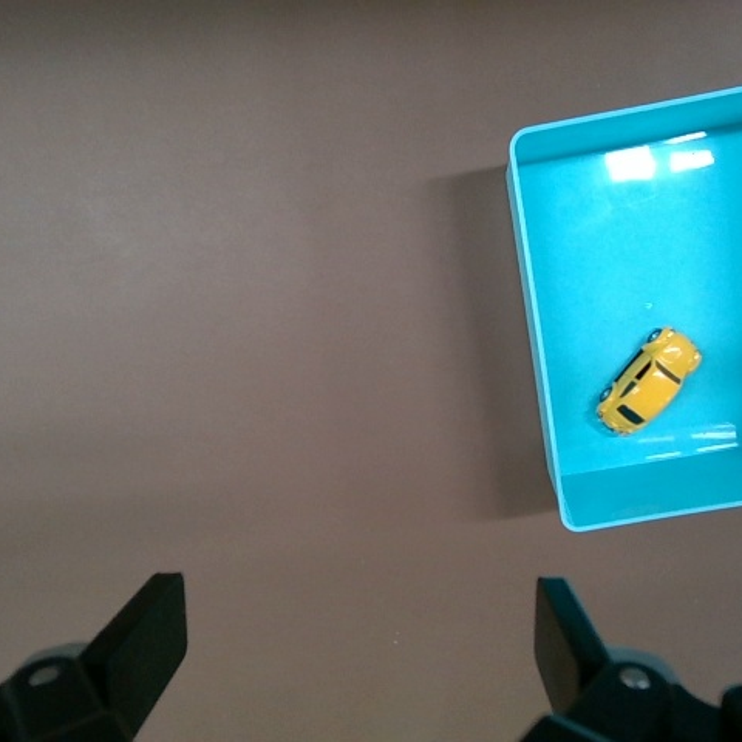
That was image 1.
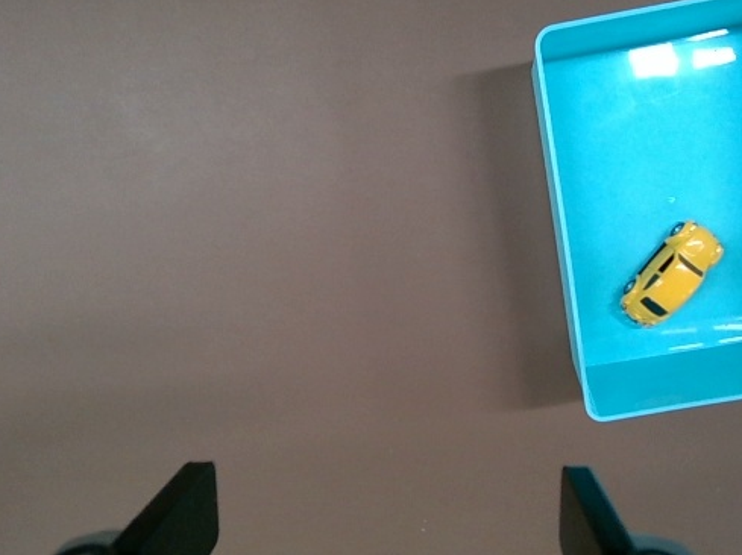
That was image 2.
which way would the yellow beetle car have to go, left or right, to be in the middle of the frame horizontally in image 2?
Left.
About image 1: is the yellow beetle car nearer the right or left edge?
Right.
